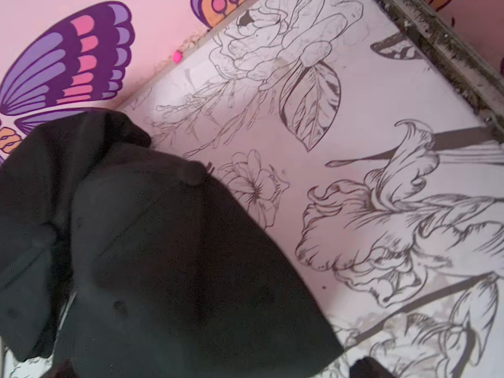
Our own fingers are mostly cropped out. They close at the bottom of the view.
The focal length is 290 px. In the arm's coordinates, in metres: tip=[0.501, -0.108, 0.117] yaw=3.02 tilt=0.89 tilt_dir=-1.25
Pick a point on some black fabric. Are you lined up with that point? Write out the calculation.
Black fabric: pixel (196, 325)
Spot straight below the gripper: (252, 362)
Gap right in the image ≈ -0.022 m
Gap up in the image ≈ 0.013 m
Image right, in the arm's axes = (cos(yaw), sin(yaw)) = (cos(3.02), sin(3.02)) = (-0.993, 0.121)
Image up, in the arm's axes = (-sin(yaw), cos(yaw)) = (-0.121, -0.993)
Move = gap right * image right + gap up * image up = -0.022 * (-0.993, 0.121) + 0.013 * (-0.121, -0.993) = (0.020, -0.016) m
Goal = tip + move = (0.501, -0.108) + (0.020, -0.016) = (0.521, -0.124) m
Distance to move = sqrt(0.020^2 + (-0.016)^2) = 0.026 m
Lined up (within 0.02 m)? 0.026 >= 0.02, so no
